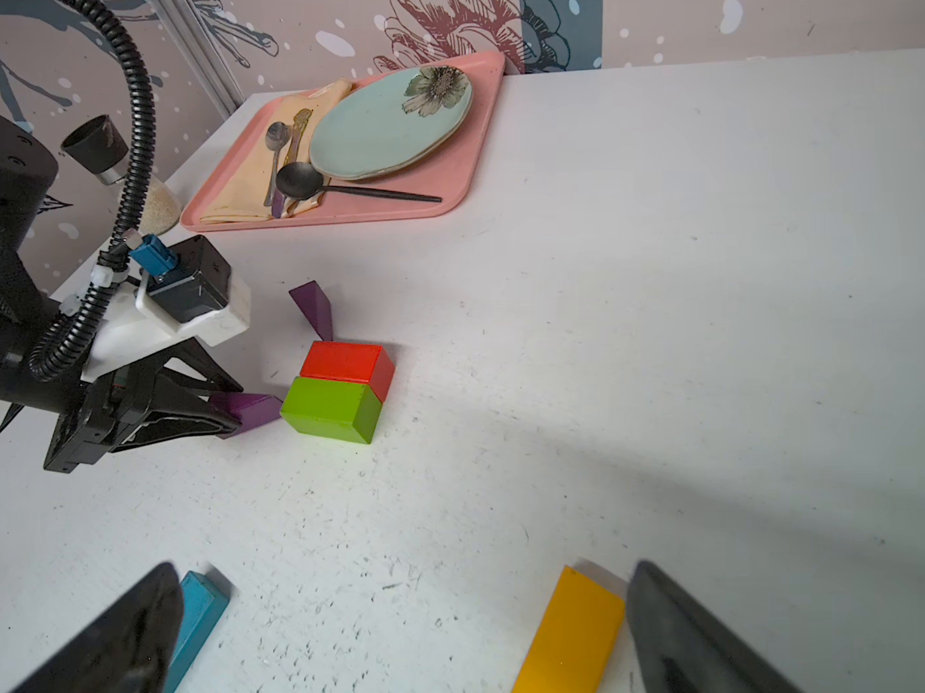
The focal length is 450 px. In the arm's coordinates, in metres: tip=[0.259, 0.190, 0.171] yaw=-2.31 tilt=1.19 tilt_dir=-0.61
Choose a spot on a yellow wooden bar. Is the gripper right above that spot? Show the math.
Yellow wooden bar: pixel (562, 654)
Going straight down, the gripper lands at: (507, 669)
Gap right in the picture ≈ 0.026 m
Gap up in the picture ≈ 0.004 m
Picture right, in the arm's axes = (cos(yaw), sin(yaw)) = (cos(-2.31), sin(-2.31)) = (-0.674, -0.739)
Picture up, in the arm's axes = (-sin(yaw), cos(yaw)) = (0.739, -0.674)
Move = gap right · picture right + gap up · picture up = 0.026 · (-0.674, -0.739) + 0.004 · (0.739, -0.674) = (-0.015, -0.022) m
Goal = tip + move = (0.259, 0.190) + (-0.015, -0.022) = (0.244, 0.168) m
Length of the move = √((-0.015)² + (-0.022)²) = 0.027 m
Lined up (within 0.02 m)? 0.027 ≥ 0.02, so no
